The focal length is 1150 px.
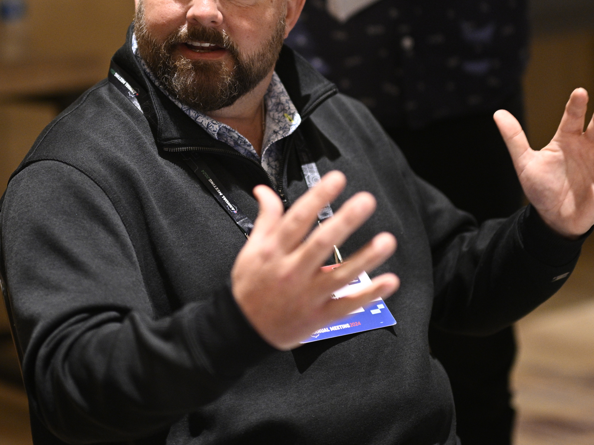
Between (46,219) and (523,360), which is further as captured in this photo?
(523,360)

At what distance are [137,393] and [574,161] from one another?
77 cm

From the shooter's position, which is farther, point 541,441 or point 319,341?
point 541,441

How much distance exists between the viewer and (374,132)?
2010mm

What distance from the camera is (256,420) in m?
1.57

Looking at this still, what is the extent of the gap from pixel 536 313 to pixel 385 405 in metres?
3.18

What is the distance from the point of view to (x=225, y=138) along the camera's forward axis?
176cm

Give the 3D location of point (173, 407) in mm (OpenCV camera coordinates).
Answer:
(-140, 210, 1324)

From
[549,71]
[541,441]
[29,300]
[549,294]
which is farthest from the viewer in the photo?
[549,71]

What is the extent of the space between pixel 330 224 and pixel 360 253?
63 millimetres

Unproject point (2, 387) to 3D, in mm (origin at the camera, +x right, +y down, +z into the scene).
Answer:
(-1030, 577, 4104)

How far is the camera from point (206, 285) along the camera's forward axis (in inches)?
64.0

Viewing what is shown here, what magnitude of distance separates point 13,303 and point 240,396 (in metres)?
0.33

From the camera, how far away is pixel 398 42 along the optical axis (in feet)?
8.27

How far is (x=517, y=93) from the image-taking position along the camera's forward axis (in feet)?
8.62

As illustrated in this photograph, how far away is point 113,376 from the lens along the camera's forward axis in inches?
52.8

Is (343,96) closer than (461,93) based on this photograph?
Yes

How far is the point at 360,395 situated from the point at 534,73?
187 inches

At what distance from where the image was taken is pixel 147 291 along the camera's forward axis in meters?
1.59

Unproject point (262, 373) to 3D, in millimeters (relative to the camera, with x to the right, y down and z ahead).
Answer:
(-48, 209, 1612)

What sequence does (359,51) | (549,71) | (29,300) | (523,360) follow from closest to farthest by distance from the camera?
(29,300) < (359,51) < (523,360) < (549,71)

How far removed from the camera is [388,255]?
1530 mm

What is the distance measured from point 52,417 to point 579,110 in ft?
2.79
